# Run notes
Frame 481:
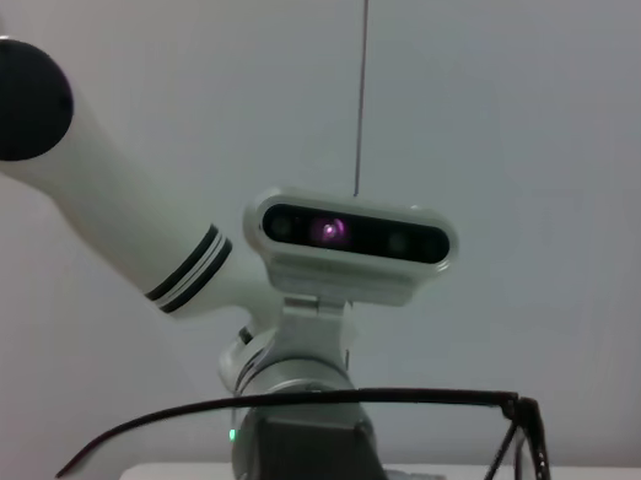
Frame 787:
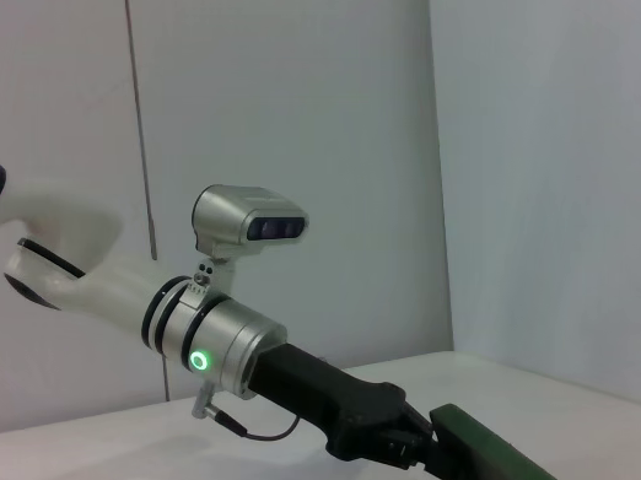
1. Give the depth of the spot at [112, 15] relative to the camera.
around 823 millimeters
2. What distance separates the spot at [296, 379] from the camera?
around 483 millimeters
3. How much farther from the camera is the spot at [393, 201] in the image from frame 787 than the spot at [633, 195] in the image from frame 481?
162 millimeters
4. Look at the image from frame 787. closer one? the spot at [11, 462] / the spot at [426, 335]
the spot at [11, 462]
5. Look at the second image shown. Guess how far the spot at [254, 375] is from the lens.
around 496 millimeters
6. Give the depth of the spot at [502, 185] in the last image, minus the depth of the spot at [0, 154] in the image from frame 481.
518 millimeters
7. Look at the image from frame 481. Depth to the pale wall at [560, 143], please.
around 802 millimeters
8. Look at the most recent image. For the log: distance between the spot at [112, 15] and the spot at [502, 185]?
around 474 millimeters
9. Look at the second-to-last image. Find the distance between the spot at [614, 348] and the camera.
around 836 millimeters
